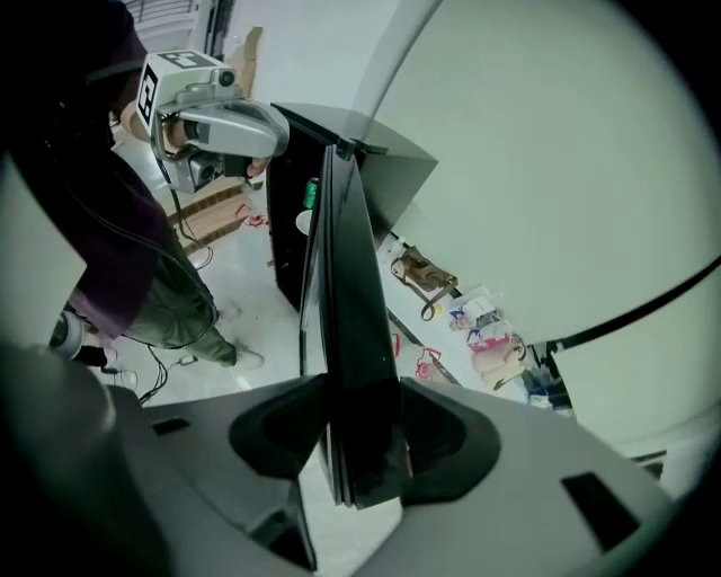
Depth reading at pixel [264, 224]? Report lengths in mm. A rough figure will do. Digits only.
1226
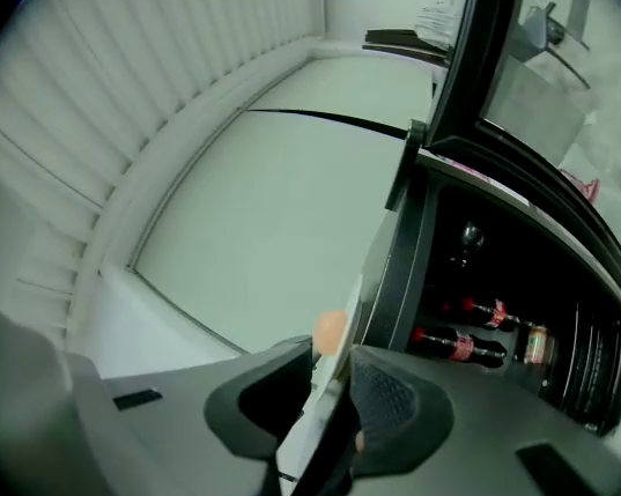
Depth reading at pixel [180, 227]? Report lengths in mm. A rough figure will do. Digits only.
1078
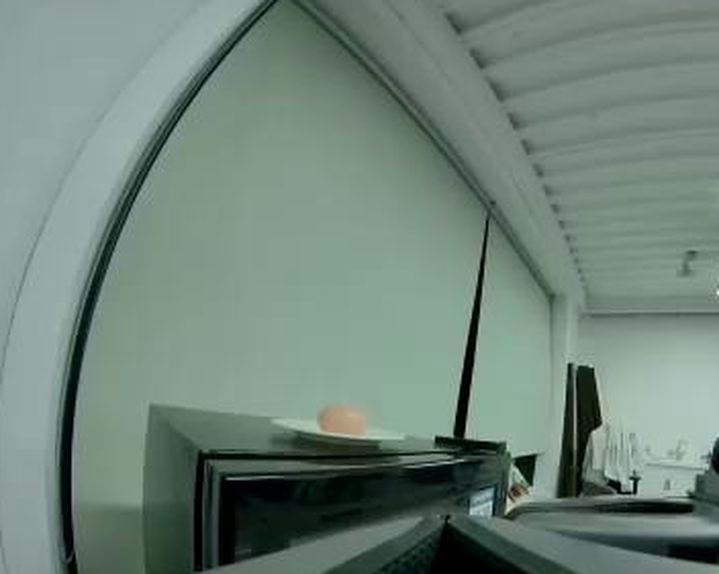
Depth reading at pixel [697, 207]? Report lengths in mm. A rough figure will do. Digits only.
1609
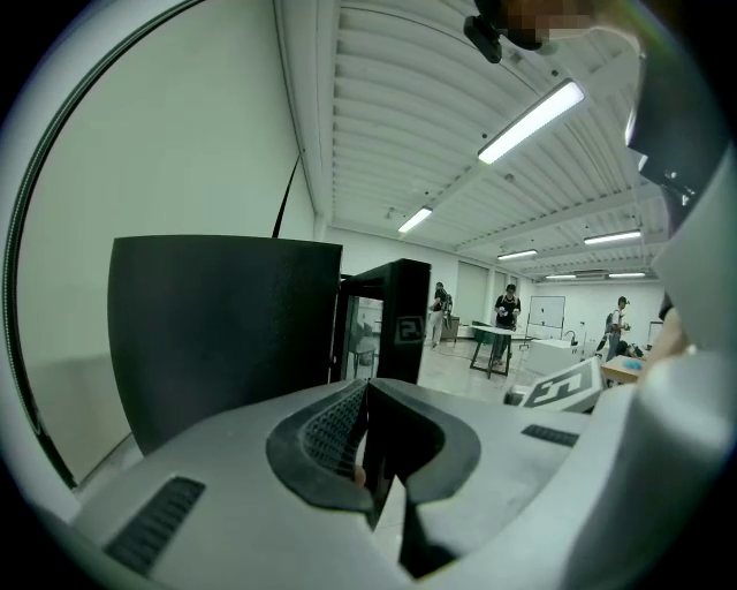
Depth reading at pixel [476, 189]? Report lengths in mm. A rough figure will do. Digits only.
2278
